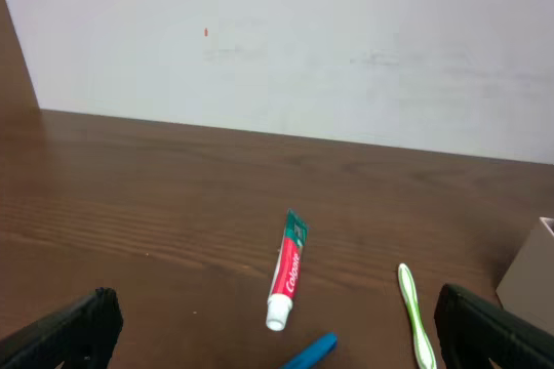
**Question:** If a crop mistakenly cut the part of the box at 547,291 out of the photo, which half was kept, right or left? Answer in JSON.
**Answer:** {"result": "left"}

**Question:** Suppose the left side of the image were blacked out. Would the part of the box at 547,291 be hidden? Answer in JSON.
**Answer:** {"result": "no"}

